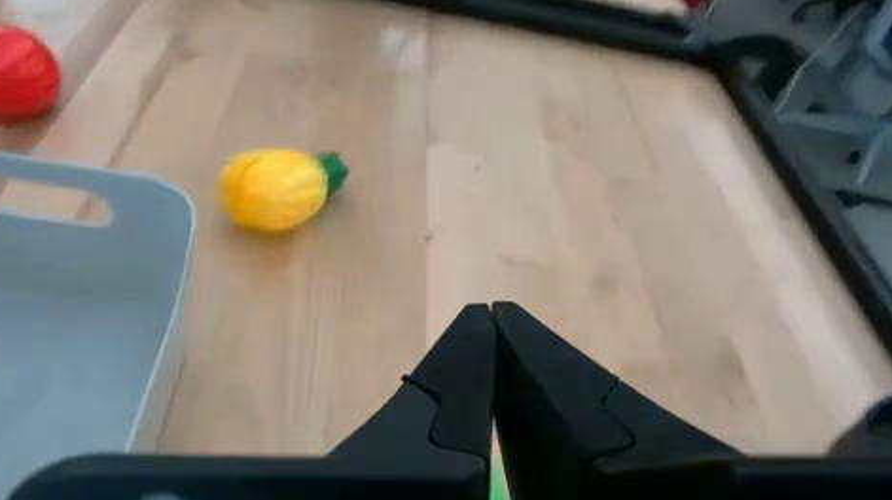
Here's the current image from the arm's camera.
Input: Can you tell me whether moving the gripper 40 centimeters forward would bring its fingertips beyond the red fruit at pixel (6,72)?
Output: Yes.
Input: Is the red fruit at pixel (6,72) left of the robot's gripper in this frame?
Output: Yes.
